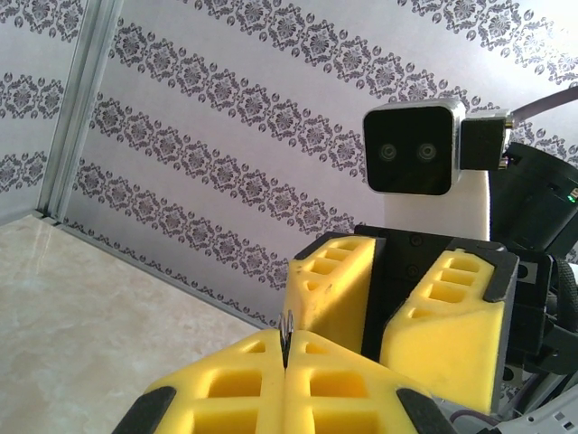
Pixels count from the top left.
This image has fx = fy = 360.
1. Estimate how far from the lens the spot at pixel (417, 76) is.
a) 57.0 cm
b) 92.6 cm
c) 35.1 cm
a
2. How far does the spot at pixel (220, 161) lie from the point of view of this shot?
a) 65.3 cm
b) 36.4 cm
a
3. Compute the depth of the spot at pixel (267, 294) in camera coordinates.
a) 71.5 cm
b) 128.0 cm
a
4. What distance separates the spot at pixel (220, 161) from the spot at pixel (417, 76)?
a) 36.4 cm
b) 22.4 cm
a
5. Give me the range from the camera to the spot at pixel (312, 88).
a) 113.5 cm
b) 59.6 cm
b
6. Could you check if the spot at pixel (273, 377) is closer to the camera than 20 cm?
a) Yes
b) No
a
